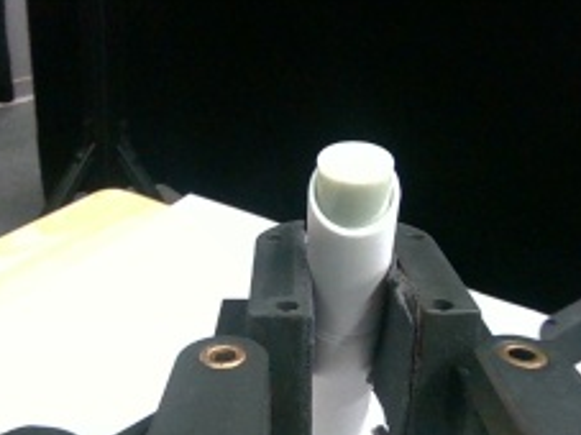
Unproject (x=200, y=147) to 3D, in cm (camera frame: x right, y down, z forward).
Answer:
(-21.9, -17.1, 137.3)

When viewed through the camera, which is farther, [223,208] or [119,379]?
[223,208]

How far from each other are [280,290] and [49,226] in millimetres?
461

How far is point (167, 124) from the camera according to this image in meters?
1.394

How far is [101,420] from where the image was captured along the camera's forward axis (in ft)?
0.969

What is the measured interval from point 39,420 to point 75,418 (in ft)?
0.060

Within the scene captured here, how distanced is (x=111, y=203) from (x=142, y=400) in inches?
10.95

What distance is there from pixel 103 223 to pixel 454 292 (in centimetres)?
47.1

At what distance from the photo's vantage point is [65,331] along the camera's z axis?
0.353 meters

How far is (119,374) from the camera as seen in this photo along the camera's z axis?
327 mm

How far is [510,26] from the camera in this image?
0.970 meters

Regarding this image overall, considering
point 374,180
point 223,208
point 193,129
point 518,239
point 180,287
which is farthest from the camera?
point 193,129

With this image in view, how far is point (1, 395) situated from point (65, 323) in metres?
0.067

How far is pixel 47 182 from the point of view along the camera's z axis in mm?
1530

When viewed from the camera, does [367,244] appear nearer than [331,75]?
Yes

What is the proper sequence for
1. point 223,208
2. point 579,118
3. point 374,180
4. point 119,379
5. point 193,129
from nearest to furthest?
point 374,180 < point 119,379 < point 223,208 < point 579,118 < point 193,129

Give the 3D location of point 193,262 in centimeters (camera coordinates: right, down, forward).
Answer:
(-7.8, 3.6, 44.4)

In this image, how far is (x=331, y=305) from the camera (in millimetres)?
95

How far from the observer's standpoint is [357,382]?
0.106 m

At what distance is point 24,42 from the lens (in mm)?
2463

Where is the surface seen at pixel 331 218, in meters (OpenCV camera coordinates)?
(0.007, 0.000, 0.089)

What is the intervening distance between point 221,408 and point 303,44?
1158mm

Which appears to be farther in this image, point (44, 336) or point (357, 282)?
point (44, 336)
